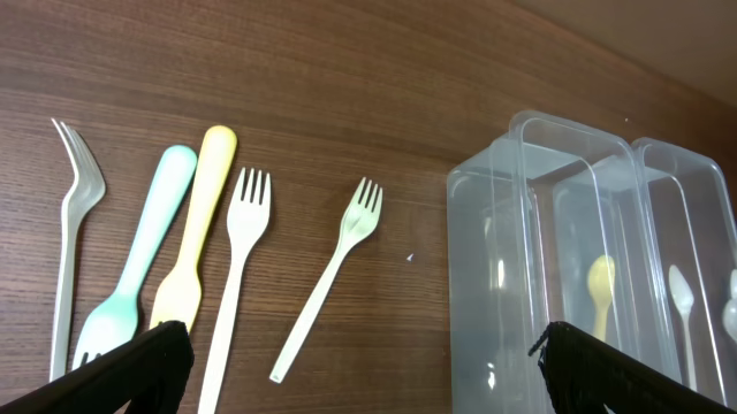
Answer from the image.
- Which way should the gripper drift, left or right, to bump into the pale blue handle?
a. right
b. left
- b
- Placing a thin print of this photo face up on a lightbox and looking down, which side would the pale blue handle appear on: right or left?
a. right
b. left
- b
